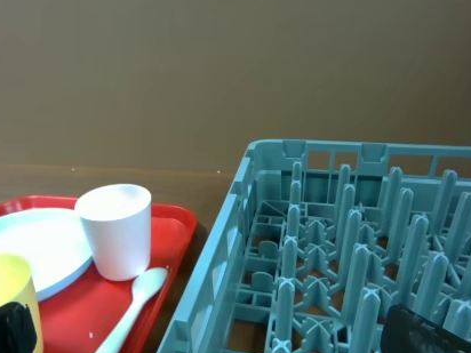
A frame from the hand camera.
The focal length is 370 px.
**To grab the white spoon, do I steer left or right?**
left

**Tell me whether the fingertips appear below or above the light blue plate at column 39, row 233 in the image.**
below

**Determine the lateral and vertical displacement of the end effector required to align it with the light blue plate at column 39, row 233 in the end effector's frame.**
left by 21.3 cm and down by 17.9 cm

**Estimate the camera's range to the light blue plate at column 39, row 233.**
47.2 cm

